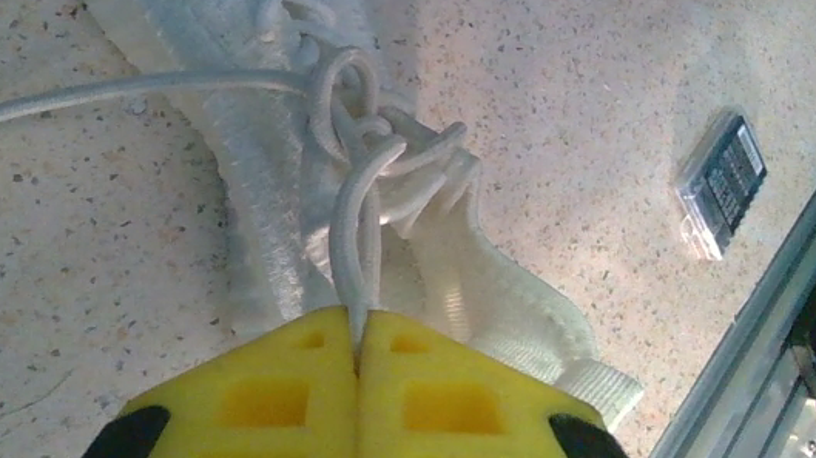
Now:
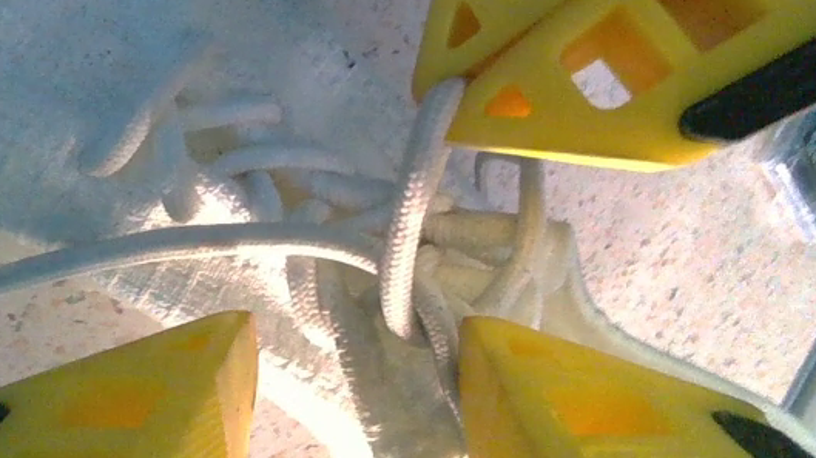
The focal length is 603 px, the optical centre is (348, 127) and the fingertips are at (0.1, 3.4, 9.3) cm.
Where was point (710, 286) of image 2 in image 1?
[634, 276]
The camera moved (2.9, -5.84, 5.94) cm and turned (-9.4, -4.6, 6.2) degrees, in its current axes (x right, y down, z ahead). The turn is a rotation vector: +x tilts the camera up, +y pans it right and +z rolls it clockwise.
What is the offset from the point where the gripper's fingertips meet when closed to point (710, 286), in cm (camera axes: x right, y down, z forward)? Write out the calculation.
In image 1: (634, 276)
Lens distortion: small
Without the rotation = (634, 276) rotated by (9.4, 4.6, -6.2) degrees = (698, 144)
Shift in y = 144 - 286 = -142 px
Pixels from centre = 144 - 127 = 17 px
Depth = (focal length * move down - pixels from centre * move ahead) / shift = (603 * (-5.84) - 17 * 5.94) / (-142) = (-3521.52 - 100.98) / (-142) = -3622.5 / (-142) = 25.5 cm
Right of the camera ~ 15.5 cm
Down from the camera ~ 6.8 cm
From the fingertips = (right, down, depth) - fingertips = (15.5, 6.8, 25.5) - (0.1, 3.4, 9.3) = (15.4, 3.4, 16.2) cm
If I closed now, would that point be between the fingertips? no
